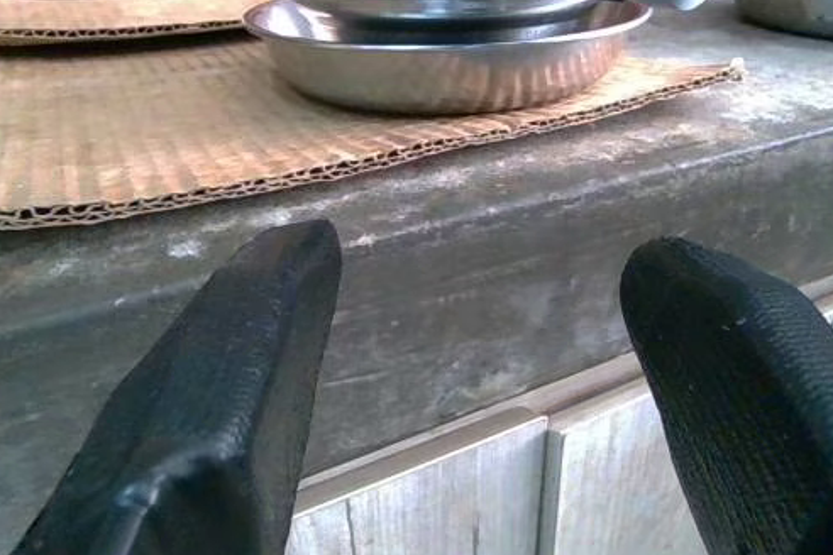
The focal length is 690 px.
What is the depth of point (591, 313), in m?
0.228
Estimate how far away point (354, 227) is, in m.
0.181
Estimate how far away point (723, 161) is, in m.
0.229
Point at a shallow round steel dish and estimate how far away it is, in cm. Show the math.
Position in the image: (347, 65)
Opposite edges: (271, 55), (616, 59)
Apparent span = √((616 - 271)² + (59 - 55)²) = 345 px
Real span ≈ 12.6 cm
Depth = focal length × real span / apparent span = 690 × 12.6 / 345 = 25.2 cm
